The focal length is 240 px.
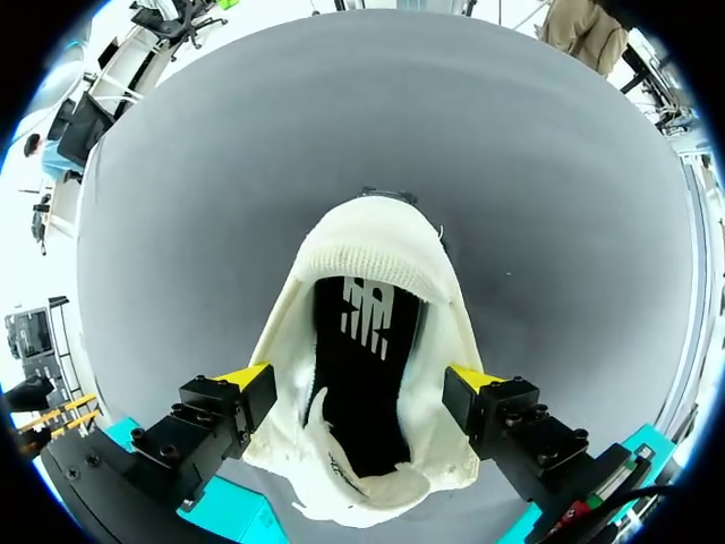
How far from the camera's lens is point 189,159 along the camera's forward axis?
0.192m

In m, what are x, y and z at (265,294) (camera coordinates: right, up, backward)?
(-0.078, -0.013, -0.186)

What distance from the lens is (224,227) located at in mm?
188

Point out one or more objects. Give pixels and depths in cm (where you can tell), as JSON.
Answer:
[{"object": "shoe", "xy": [374, 255], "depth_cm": 8.5}, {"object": "black insole", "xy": [360, 387]}]

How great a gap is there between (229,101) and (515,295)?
344 mm

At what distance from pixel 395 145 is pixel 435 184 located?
0.044 m

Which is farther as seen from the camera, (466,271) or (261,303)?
(261,303)

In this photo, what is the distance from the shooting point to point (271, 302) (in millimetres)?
185

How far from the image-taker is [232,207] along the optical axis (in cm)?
18.6

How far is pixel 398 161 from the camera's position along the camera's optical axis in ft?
0.550

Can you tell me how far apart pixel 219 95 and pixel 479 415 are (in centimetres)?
35.8

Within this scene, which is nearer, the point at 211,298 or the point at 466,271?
the point at 466,271

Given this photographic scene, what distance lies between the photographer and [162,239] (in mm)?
201

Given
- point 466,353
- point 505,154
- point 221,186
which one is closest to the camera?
point 466,353

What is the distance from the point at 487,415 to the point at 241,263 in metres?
0.199

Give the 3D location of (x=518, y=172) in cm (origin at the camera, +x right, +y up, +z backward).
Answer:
(13.3, 8.8, -15.5)

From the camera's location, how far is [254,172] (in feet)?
0.597

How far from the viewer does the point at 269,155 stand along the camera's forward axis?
180 mm
